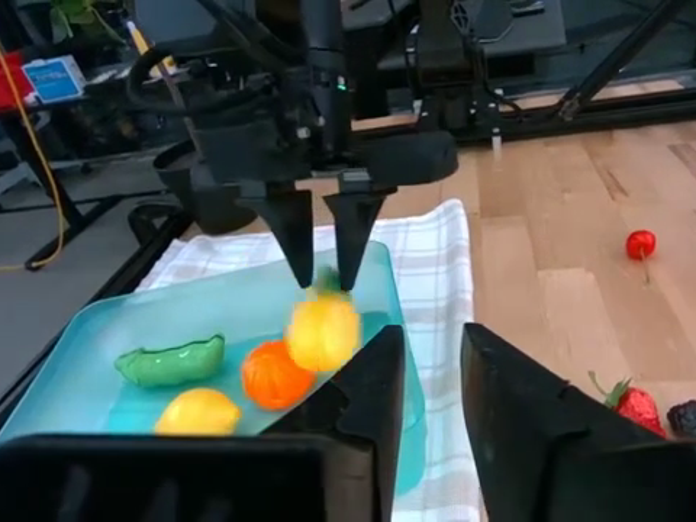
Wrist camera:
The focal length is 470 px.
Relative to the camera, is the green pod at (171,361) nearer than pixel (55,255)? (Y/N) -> Y
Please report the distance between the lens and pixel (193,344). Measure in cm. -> 38.1 cm
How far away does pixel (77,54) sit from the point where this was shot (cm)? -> 227.7 cm
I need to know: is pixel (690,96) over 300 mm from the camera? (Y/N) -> Y
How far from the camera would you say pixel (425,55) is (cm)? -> 60.0 cm
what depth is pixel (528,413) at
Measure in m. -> 0.062 m
